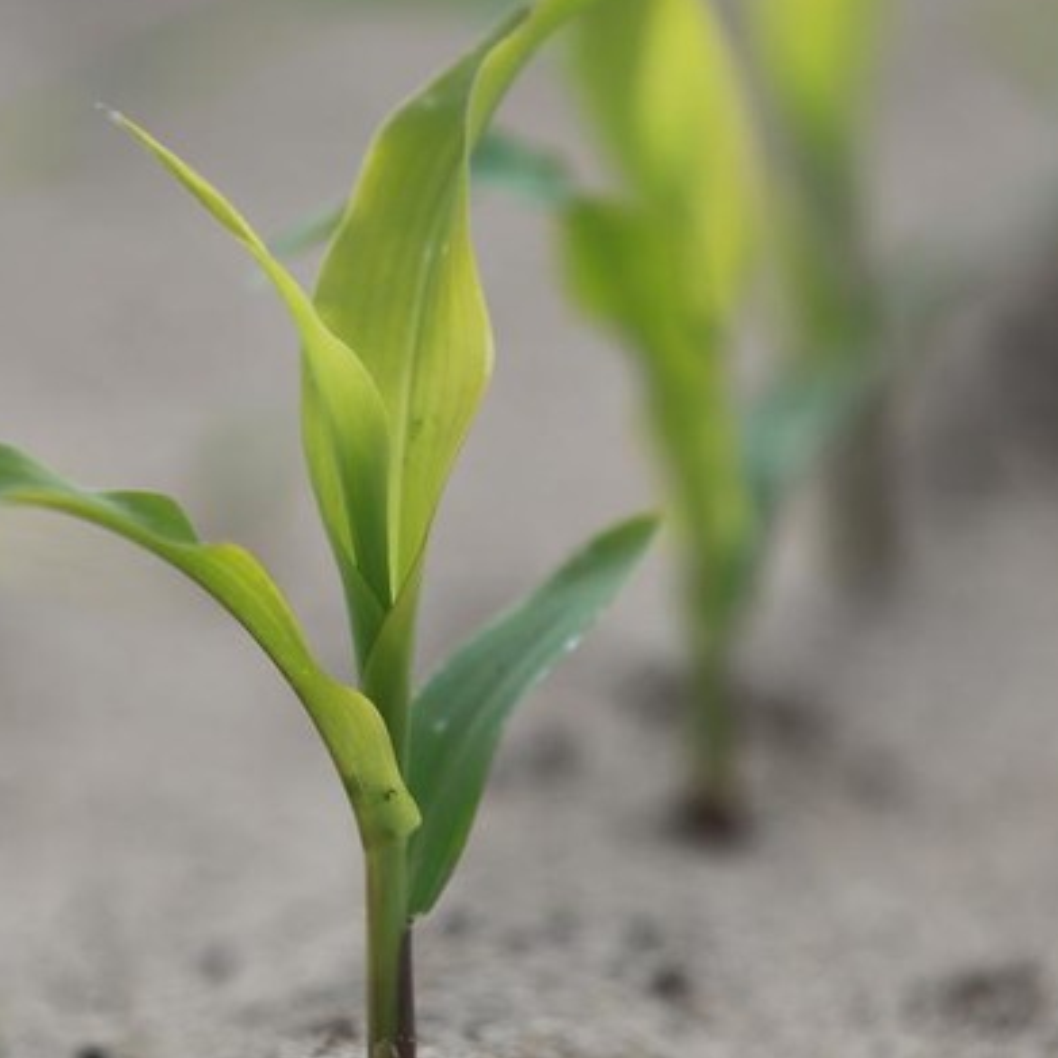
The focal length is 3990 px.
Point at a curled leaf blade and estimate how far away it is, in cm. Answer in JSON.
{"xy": [323, 401], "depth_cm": 38.5}
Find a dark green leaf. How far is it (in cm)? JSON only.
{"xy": [499, 691], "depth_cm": 40.8}
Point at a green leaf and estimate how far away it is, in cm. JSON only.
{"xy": [428, 193], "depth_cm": 39.4}
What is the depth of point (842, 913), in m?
0.512
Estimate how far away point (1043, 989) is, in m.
0.482
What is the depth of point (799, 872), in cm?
52.4
